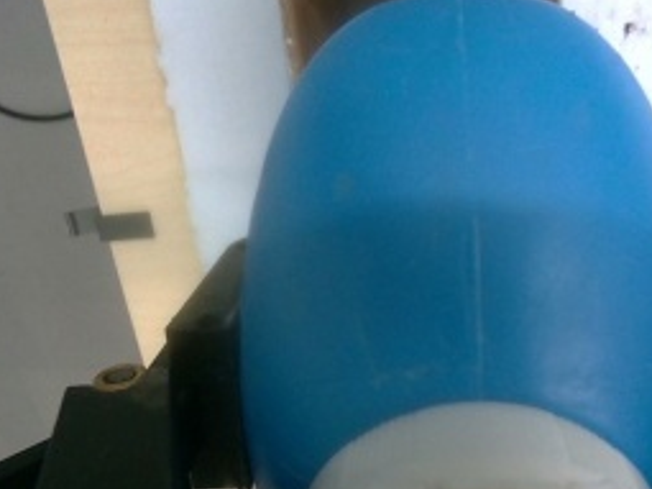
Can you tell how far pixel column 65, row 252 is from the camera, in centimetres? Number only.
119.0

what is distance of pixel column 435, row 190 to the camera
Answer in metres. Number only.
0.064

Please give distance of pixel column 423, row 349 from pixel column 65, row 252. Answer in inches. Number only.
49.3

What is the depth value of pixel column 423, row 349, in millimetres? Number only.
61

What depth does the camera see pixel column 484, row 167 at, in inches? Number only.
2.5

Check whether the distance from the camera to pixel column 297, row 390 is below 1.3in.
no

